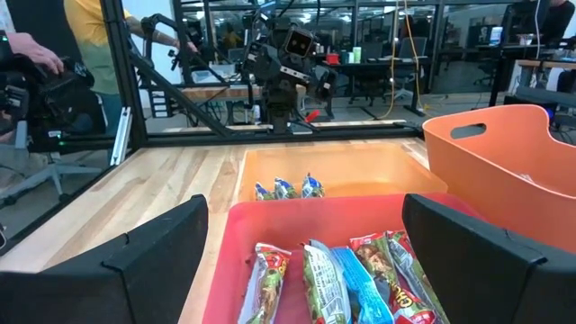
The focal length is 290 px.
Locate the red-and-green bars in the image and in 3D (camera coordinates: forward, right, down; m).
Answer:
[324,284], at (0.258, 0.032, 0.108)

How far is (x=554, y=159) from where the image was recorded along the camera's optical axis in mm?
407

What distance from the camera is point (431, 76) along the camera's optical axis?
3977 millimetres

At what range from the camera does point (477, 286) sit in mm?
73

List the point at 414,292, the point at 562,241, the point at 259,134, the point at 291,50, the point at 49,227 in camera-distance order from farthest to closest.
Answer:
the point at 259,134 → the point at 291,50 → the point at 49,227 → the point at 414,292 → the point at 562,241

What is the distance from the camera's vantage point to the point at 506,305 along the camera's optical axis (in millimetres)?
65

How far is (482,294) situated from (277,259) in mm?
240

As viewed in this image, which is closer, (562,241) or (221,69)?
(562,241)

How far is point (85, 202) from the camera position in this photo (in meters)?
0.484

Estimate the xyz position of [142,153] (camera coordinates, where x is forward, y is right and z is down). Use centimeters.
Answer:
(69.8, -34.6, -2.2)

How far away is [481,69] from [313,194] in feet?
15.104

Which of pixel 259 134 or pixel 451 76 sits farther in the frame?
pixel 451 76

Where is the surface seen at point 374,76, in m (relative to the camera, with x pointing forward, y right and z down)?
(3.803, 1.132, -1.110)

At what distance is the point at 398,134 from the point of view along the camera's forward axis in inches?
30.11

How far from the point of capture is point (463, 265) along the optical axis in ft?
0.254

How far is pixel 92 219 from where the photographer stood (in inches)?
17.16

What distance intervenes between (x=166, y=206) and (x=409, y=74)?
4040 mm

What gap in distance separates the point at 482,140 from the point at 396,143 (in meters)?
0.281
